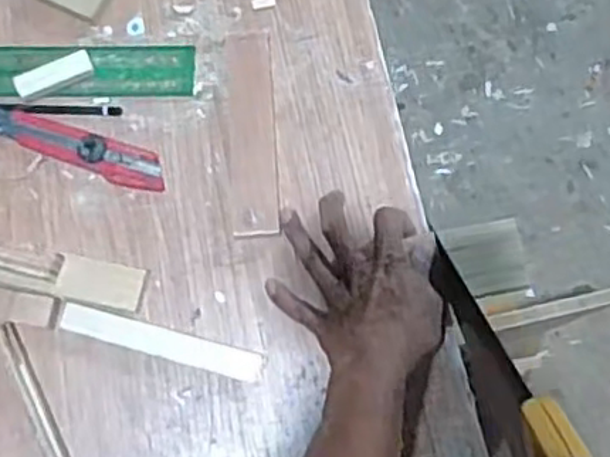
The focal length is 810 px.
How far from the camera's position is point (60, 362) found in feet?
2.006

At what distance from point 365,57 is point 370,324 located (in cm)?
24.8

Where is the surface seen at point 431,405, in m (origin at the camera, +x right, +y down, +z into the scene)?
(0.092, 0.125, 0.605)

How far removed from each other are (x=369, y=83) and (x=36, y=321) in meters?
0.319

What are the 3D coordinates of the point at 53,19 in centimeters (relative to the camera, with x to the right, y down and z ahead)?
(-21.5, -17.9, 67.1)

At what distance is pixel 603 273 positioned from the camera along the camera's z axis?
1.393 m

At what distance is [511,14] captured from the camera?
1.496m

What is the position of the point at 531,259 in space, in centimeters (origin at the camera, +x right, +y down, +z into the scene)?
(38.8, 4.8, 140.1)

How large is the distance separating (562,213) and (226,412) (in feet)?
3.165

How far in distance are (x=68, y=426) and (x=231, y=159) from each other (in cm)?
22.8

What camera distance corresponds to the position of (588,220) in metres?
1.409

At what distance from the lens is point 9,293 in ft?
1.991

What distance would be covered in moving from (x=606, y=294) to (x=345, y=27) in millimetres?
562

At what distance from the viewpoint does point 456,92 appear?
145.6 centimetres

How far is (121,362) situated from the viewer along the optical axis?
611mm

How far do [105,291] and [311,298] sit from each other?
0.153m

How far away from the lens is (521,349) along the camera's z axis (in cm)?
132.7

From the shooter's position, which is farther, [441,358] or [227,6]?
[227,6]

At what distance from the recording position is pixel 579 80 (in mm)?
1475
